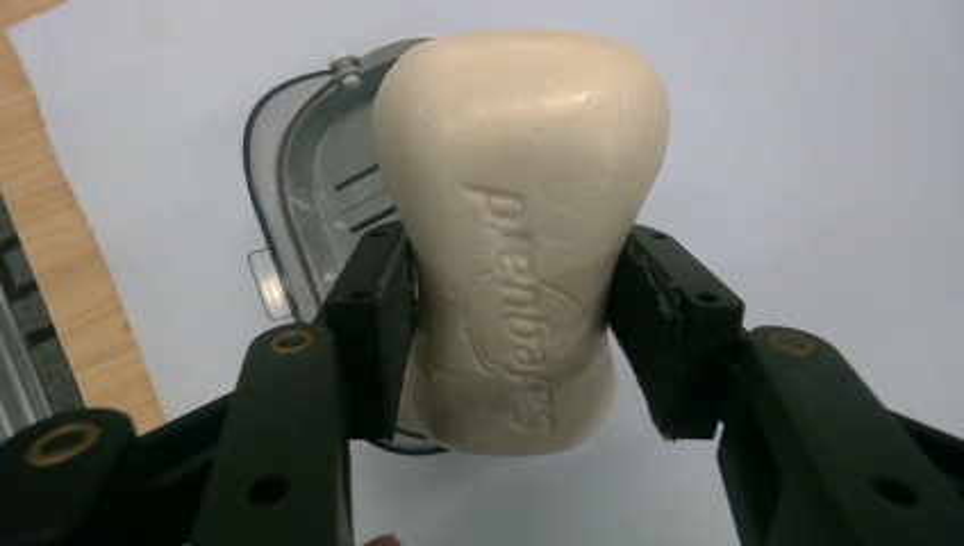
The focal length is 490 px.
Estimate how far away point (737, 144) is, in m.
0.203
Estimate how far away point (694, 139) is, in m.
0.203
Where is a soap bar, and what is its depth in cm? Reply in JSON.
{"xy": [519, 121], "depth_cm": 8.2}
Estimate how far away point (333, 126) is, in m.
0.170
